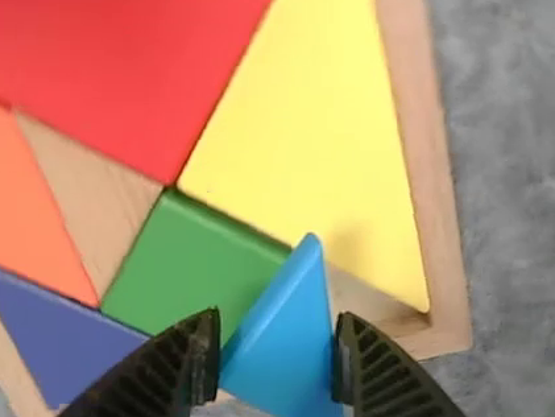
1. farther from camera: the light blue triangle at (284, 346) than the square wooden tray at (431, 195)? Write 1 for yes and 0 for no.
0
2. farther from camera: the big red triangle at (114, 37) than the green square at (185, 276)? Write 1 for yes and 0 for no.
0
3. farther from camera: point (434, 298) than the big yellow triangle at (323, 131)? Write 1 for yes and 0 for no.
1
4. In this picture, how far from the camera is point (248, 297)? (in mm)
150 mm
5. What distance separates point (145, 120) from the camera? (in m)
0.129 m
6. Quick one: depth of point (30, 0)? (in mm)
117 mm
